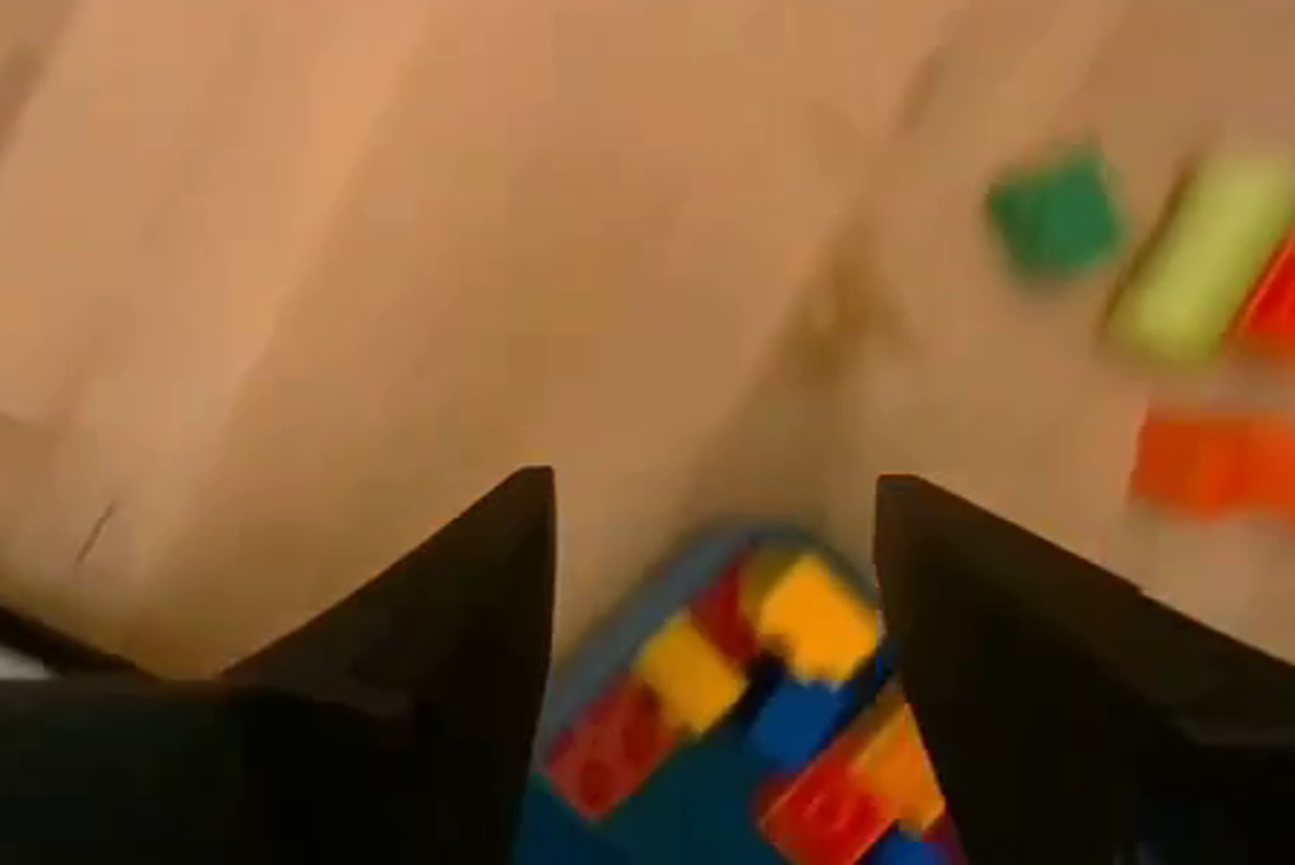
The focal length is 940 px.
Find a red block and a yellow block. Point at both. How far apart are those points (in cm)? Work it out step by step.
Red block: pixel (614, 744), depth: about 26.9 cm
Yellow block: pixel (692, 675), depth: about 27.0 cm
Gap in the image plane: about 3.0 cm
Depth gap = 27.0 - 26.9 = 0.1 cm
Distance = sqrt(gap in the image plane^2 + depth gap^2) = sqrt(3.0^2 + 0.1^2) = 3.0 cm
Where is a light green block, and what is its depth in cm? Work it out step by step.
Pixel: (1244, 195)
Edge pixels: (1149, 357), (1267, 158)
Apparent span = sqrt((1267 - 1149)^2 + (357 - 158)^2) = 231 px
True span: about 6.6 cm
Depth = focal length * true span / apparent span = 940 * 6.6 / 231 = 26.9 cm
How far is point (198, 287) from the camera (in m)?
0.292
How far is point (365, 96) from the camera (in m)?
0.285
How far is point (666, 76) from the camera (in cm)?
28.8
